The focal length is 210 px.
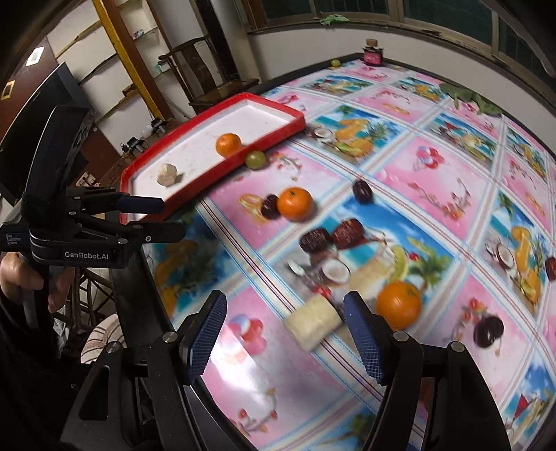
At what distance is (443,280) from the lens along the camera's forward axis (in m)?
0.15

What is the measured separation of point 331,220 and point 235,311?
123 mm

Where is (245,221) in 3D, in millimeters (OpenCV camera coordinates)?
(-41, -18, 225)

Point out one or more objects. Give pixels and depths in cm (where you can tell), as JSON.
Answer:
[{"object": "dark jar", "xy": [373, 56]}, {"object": "pale cut chunk", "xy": [312, 322], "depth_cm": 13.8}, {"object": "red-rimmed white tray", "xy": [208, 177], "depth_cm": 24.4}, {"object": "orange", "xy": [399, 304], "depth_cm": 12.5}, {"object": "green fruit", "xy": [255, 160], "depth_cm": 25.2}]

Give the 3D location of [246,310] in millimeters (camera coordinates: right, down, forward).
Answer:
(-33, 62, 176)

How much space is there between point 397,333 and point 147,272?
0.853ft

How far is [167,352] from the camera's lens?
0.209ft

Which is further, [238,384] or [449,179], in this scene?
[449,179]

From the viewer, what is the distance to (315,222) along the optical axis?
20.6 cm

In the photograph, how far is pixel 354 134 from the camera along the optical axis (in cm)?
26.6

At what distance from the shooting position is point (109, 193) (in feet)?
0.52

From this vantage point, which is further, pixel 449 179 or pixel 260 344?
pixel 449 179

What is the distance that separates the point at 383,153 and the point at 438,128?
0.464 feet

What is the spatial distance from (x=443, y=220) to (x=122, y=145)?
2258 millimetres

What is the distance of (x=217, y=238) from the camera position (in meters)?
0.22

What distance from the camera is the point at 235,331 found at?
0.17 m

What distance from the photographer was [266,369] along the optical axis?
0.15 meters

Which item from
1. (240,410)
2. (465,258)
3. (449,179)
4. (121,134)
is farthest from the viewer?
(121,134)
